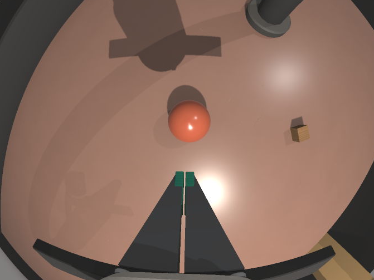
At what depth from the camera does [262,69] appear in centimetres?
25.8

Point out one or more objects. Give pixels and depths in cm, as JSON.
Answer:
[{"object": "cube", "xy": [300, 133], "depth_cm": 24.3}, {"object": "ball", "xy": [188, 120], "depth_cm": 21.3}]

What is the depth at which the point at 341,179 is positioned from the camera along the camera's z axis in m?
0.272

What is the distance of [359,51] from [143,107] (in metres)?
0.552

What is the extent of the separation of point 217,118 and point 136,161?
15.6 cm

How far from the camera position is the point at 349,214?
3.263 feet

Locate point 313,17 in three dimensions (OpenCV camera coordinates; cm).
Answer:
(28.3, -27.4, 23.4)

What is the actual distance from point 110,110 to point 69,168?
15.9 cm

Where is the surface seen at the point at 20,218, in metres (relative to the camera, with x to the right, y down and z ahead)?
(-0.571, 0.273, 0.335)

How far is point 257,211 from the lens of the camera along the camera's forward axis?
28.7cm

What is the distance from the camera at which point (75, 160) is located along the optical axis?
293mm

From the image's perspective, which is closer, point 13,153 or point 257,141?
point 257,141

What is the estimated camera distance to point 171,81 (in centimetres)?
26.8

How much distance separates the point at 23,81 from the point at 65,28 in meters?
0.165

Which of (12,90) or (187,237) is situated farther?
(12,90)

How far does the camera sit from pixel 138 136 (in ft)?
0.922

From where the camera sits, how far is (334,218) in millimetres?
283
